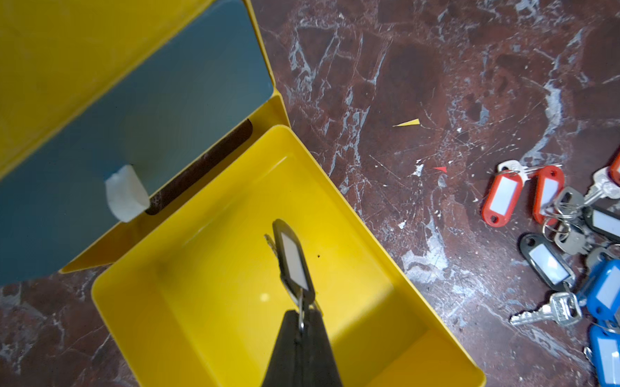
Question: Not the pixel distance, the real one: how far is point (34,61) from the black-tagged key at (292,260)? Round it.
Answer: 0.12 m.

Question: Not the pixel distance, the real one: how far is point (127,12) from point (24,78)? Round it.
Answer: 0.04 m.

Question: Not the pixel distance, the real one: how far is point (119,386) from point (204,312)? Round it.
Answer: 0.11 m.

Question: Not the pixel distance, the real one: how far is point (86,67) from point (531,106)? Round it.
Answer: 0.32 m.

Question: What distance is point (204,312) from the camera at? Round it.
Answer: 0.21 m.

